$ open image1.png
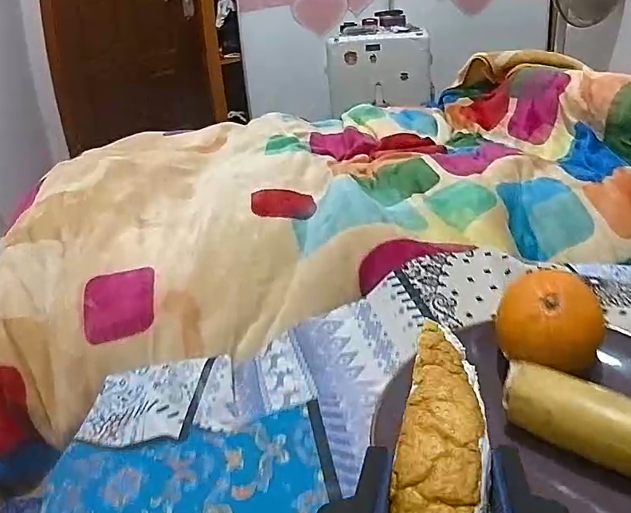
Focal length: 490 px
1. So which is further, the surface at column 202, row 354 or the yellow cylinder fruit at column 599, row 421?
The surface at column 202, row 354.
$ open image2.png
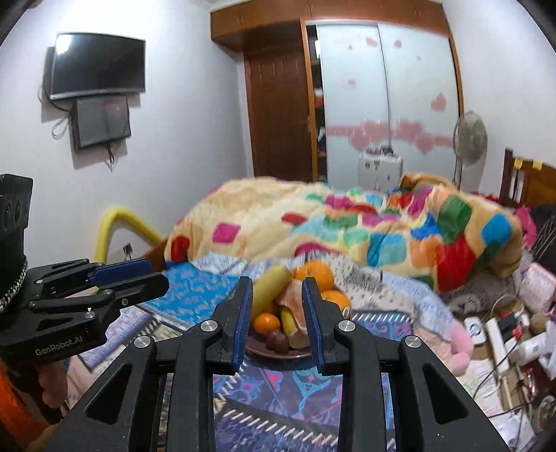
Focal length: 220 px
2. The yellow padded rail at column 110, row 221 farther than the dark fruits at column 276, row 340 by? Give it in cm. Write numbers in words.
Seventy-eight centimetres.
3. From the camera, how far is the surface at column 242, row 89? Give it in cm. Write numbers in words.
Two hundred forty-seven centimetres.
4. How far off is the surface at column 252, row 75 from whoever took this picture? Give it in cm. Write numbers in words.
Two hundred thirty-six centimetres.
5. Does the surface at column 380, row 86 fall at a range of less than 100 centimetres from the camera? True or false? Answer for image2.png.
False.
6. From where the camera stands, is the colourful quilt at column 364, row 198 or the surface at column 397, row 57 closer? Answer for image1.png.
The colourful quilt at column 364, row 198.
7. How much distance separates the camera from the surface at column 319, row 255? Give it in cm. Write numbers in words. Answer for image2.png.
Fifty-two centimetres.
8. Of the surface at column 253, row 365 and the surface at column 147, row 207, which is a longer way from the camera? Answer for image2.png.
The surface at column 147, row 207.
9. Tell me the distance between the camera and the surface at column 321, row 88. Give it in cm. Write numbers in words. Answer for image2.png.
One hundred seventy-eight centimetres.
